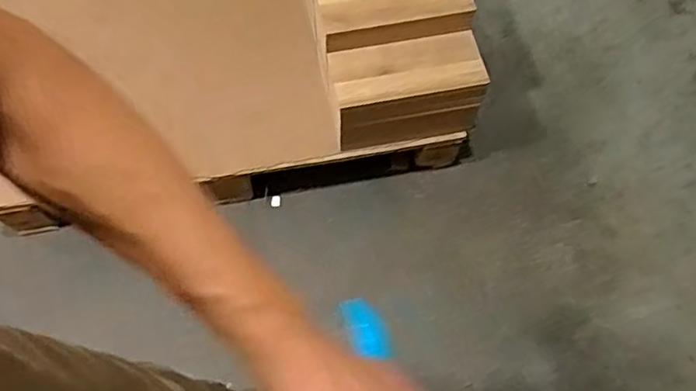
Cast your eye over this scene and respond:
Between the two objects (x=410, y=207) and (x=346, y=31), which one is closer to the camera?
(x=346, y=31)

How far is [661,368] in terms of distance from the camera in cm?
130.2

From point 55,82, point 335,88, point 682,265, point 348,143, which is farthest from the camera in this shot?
point 682,265

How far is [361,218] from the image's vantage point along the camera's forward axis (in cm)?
143.2

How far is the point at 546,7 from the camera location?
1697 millimetres

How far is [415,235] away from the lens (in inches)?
55.60

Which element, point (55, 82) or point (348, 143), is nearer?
point (55, 82)

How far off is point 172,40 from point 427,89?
0.86 metres

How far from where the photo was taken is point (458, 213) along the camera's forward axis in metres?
1.44

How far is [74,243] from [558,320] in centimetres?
112.8

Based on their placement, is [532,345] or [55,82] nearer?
[55,82]

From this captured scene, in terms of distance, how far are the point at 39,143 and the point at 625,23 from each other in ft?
5.77

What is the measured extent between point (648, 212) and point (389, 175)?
2.172 ft

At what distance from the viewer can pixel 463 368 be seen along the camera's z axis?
1318mm

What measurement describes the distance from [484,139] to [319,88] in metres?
0.49

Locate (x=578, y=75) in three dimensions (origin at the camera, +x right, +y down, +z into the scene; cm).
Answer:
(63.7, -33.2, 161.3)

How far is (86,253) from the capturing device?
1.28 m

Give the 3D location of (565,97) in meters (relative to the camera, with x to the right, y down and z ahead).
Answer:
(0.592, -0.267, 1.583)

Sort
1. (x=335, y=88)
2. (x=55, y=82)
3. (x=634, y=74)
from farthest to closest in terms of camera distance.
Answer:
(x=634, y=74) > (x=335, y=88) > (x=55, y=82)

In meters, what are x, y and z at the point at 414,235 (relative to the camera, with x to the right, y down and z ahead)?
(0.161, 0.097, 1.411)

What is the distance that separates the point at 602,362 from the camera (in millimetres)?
1305

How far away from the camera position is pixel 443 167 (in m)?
1.49

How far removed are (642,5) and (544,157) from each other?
2.100 ft
